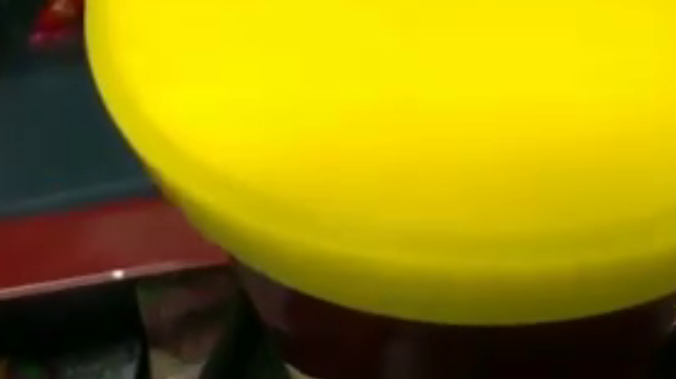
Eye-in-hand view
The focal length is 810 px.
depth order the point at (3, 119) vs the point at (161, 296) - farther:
The point at (161, 296).
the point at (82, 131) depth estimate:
461 mm.
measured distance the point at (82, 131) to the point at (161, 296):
432 mm.
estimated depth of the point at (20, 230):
410 mm.
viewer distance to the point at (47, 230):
409 mm.
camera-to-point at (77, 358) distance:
849 mm.
